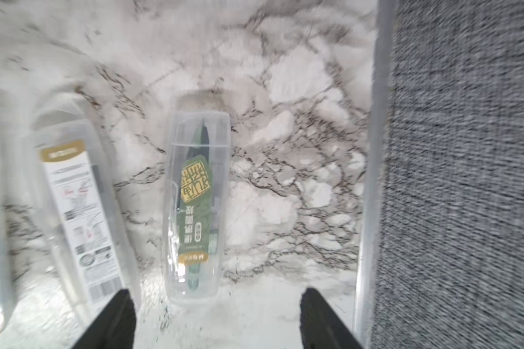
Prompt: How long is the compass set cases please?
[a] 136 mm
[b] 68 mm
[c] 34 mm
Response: a

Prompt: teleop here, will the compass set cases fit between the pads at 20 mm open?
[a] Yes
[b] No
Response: b

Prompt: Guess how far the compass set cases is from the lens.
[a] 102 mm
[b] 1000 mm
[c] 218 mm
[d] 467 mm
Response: c

